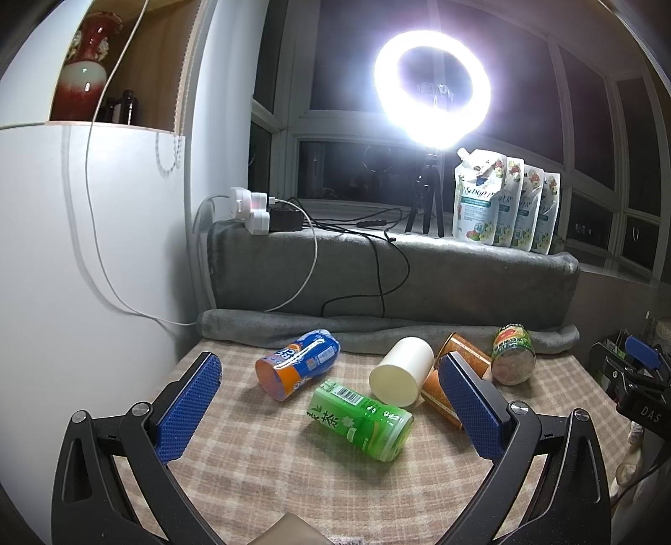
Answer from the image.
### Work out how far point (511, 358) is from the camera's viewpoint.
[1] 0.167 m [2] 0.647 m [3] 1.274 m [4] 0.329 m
[4] 0.329 m

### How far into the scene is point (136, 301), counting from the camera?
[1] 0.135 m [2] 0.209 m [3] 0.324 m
[3] 0.324 m

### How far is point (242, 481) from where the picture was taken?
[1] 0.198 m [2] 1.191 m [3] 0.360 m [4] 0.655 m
[1] 0.198 m

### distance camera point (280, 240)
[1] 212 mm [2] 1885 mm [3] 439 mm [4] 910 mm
[3] 439 mm

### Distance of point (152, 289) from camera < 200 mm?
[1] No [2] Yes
[1] No

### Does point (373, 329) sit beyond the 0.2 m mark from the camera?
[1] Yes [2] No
[1] Yes

